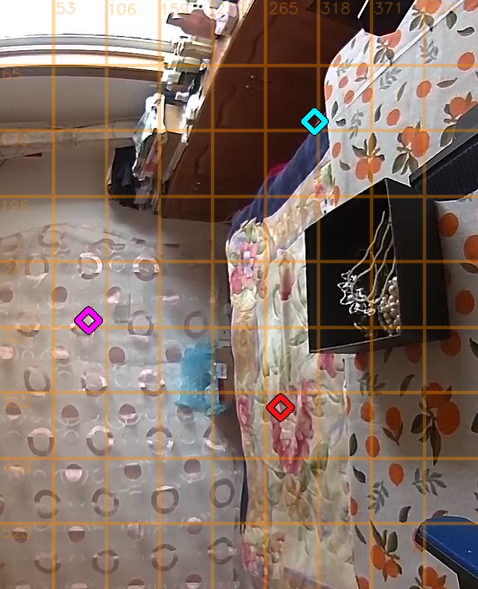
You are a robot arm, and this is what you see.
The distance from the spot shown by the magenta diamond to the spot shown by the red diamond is 4.3 ft.
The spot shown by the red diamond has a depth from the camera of 3.9 ft.
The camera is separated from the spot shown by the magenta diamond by 6.8 ft.
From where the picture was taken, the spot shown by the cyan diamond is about 5.5 ft away.
